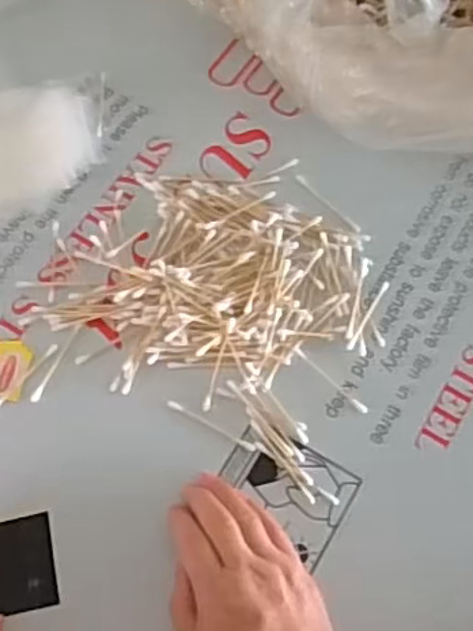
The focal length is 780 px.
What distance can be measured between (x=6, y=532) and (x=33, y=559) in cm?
5.3

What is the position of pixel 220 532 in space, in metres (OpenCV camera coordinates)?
(-0.010, 0.139, 0.509)

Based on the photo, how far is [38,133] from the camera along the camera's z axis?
2.118ft

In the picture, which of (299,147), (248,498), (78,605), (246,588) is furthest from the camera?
(299,147)

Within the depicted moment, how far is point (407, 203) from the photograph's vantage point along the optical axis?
658 mm

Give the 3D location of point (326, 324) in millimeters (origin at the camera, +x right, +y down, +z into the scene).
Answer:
(70, 6, 608)

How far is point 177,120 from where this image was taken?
67.9cm

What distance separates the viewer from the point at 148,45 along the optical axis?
0.707m

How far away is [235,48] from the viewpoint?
2.314ft

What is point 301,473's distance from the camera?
561mm

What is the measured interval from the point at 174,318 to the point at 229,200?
117 mm

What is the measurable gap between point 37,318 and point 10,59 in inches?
10.24

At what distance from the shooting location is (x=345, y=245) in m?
0.631

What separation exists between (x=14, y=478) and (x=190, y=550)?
15.6cm

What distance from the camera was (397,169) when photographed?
665 millimetres

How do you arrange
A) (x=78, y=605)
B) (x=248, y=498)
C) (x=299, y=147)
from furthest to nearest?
(x=299, y=147)
(x=78, y=605)
(x=248, y=498)

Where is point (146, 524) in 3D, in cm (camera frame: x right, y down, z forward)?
(-7.4, 16.8, 63.7)

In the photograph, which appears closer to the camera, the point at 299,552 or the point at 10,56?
the point at 299,552

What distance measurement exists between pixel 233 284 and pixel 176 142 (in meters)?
0.150

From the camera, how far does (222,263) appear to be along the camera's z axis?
616 mm

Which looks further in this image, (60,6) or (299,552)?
(60,6)

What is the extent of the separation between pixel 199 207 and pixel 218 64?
154 mm
